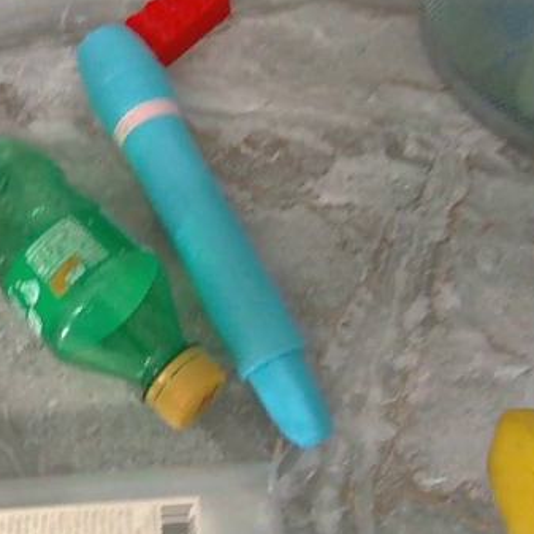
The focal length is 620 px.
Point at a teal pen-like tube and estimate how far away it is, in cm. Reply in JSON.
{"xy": [125, 80], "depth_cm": 31.6}
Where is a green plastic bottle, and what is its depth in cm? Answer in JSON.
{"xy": [91, 290], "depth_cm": 24.6}
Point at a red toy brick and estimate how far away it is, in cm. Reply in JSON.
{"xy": [171, 21], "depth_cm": 36.0}
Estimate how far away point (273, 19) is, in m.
0.376
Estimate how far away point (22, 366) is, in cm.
29.9
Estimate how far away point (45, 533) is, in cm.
20.9
